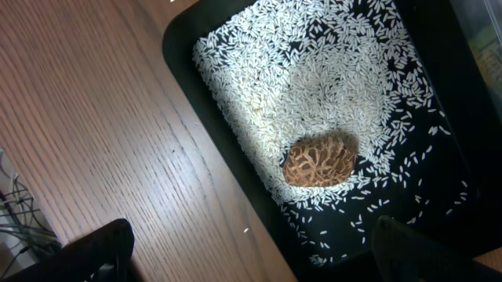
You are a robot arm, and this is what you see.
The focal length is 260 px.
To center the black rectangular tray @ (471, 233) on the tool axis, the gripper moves 8 inches to the right and 4 inches down.
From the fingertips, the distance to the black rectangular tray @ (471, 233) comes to 9 inches.
